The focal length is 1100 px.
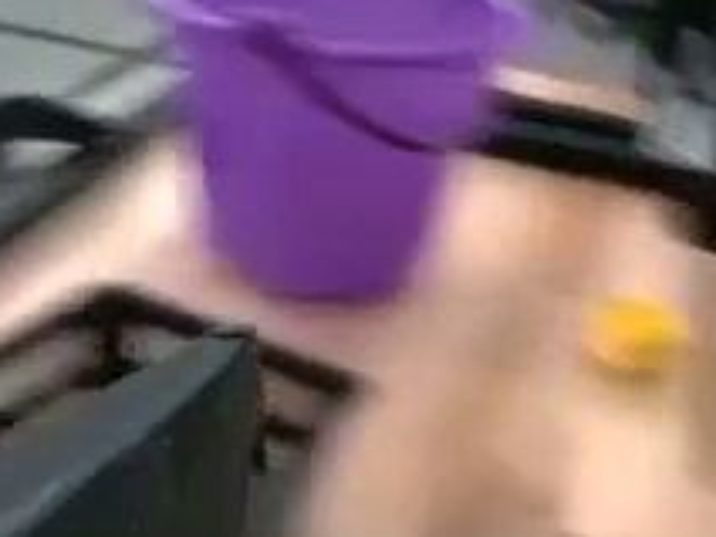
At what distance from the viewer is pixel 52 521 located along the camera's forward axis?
0.244 feet

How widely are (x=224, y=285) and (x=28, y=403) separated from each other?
0.144m

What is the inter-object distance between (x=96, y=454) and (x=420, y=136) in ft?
1.250

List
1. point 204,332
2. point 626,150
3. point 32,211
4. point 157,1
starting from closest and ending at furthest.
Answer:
1. point 204,332
2. point 157,1
3. point 32,211
4. point 626,150

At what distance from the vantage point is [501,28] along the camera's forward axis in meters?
0.472

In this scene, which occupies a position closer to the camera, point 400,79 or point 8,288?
point 400,79

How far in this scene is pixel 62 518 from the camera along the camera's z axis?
0.075m

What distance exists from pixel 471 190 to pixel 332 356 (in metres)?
0.193

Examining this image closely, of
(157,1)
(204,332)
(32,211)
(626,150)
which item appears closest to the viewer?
(204,332)

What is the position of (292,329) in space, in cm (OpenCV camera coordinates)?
(-2.7, 2.6, 49.5)

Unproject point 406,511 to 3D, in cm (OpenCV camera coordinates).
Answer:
(1.9, 8.5, 39.7)

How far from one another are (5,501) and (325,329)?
42.3cm

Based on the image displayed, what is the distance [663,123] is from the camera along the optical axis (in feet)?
2.325

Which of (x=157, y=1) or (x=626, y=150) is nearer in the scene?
(x=157, y=1)

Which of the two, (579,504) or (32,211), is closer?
(579,504)

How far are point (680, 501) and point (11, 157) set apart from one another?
38.0cm

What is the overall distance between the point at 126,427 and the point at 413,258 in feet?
1.422

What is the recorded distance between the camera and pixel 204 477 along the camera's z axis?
9.7 cm

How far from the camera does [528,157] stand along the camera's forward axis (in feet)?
2.235

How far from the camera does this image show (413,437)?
434 millimetres

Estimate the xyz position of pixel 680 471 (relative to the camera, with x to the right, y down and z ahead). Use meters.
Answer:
(0.128, 0.080, 0.426)

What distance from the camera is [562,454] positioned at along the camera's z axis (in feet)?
1.412

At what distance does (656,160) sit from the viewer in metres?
0.662
